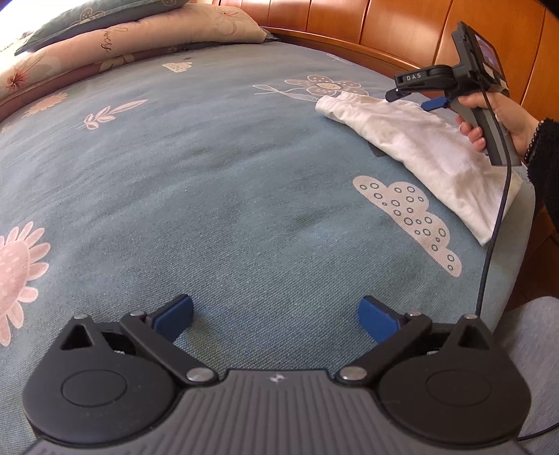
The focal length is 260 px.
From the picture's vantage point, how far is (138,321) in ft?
0.28

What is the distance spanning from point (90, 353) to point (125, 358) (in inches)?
0.49

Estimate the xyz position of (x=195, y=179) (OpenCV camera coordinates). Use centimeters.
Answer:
(-7.3, -5.0, 22.1)

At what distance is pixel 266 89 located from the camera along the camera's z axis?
1.315 ft

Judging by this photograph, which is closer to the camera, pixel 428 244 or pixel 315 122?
pixel 428 244

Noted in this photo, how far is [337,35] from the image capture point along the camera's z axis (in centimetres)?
67.6

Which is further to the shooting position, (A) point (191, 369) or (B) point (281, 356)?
(B) point (281, 356)

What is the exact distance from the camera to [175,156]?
24.4cm

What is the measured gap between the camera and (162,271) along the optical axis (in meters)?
0.16

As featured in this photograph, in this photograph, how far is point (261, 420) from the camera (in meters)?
0.04

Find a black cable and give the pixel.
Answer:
[492, 238]

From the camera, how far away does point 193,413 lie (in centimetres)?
4.6

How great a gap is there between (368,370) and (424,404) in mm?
20

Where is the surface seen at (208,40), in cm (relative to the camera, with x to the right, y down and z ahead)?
(-24.4, -69.4, 71.3)

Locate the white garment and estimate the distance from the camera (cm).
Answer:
(429, 154), 25.3 cm

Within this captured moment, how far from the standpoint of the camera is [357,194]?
230 millimetres

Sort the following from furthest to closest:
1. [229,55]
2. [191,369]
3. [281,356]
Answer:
[229,55] → [281,356] → [191,369]

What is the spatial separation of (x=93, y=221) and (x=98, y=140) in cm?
16.5

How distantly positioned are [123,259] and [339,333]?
15.3cm
